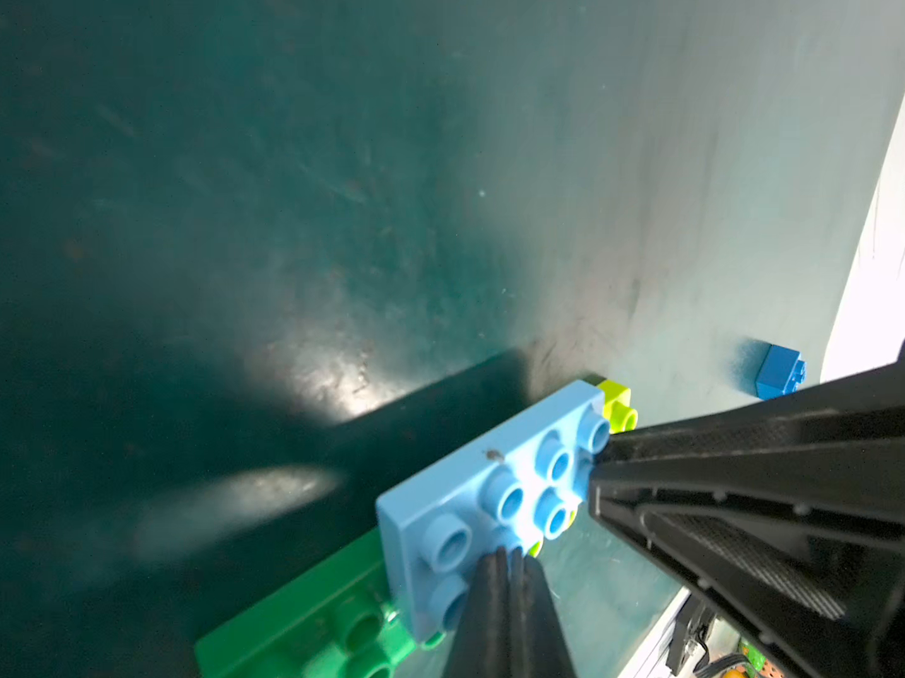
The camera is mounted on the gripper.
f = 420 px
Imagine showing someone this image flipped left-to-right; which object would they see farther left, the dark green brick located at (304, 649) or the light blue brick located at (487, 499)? the light blue brick
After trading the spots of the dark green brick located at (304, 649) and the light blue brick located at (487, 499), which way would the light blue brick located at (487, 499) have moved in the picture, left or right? left
